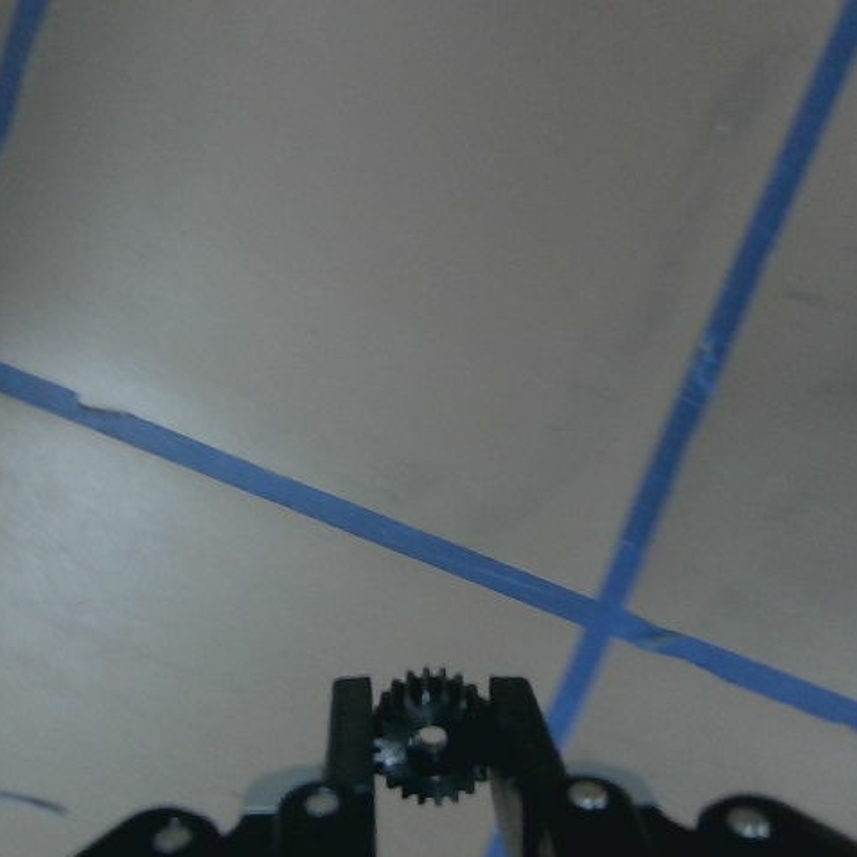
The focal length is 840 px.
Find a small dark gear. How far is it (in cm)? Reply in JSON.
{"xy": [430, 717], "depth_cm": 15.0}
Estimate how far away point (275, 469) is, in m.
0.28
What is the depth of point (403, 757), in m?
0.15
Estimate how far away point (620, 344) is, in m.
0.27
